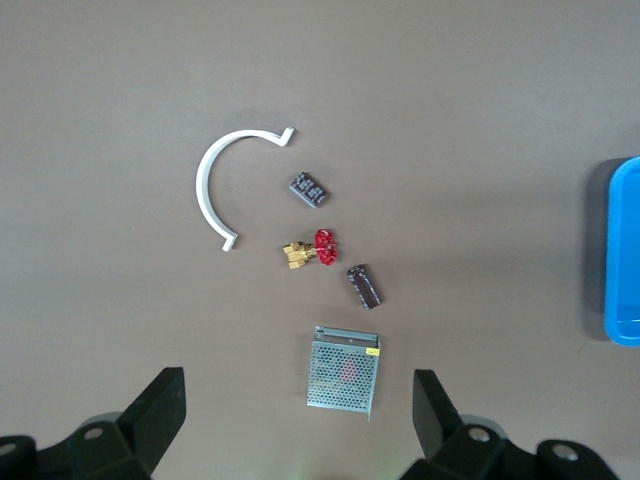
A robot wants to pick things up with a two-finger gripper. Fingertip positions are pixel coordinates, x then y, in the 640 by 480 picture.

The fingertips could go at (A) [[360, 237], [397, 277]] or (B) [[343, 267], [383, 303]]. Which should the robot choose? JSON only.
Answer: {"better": "B", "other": "misses"}

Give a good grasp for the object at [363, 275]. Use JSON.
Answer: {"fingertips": [[351, 291], [378, 278]]}

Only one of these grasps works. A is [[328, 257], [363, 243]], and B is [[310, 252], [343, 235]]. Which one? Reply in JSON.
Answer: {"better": "B", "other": "finger_hits_object"}

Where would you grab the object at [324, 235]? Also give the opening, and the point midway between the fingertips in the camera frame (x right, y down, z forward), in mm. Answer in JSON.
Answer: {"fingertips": [[312, 250], [340, 239]], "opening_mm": 45, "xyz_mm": [5, 1, 562]}

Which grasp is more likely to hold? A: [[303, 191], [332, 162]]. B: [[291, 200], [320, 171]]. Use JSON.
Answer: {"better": "B", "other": "finger_hits_object"}

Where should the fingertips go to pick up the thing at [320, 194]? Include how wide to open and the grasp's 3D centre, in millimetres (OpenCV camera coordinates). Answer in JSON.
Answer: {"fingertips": [[298, 202], [320, 175]], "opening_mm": 49, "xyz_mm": [-20, -79, 555]}

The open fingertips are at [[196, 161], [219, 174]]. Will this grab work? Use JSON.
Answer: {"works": true}

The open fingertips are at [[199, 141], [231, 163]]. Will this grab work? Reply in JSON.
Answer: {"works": true}

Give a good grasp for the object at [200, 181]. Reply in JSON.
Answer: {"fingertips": [[200, 156], [218, 167]]}

